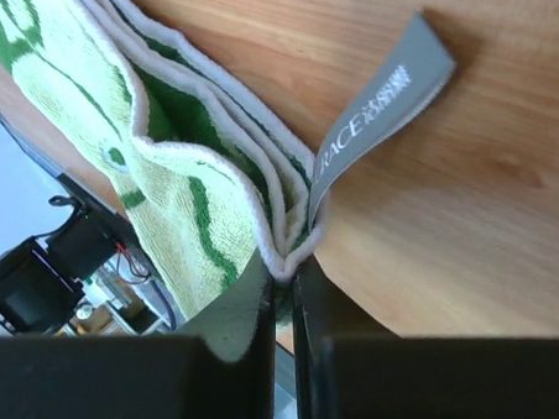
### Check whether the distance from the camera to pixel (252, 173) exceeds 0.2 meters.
nope

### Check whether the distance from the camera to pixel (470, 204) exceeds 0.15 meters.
nope

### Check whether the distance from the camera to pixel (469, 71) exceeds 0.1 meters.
nope

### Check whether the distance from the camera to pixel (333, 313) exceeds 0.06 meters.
yep

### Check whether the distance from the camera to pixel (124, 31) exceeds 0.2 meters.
nope

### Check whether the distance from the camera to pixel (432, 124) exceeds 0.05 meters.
yep

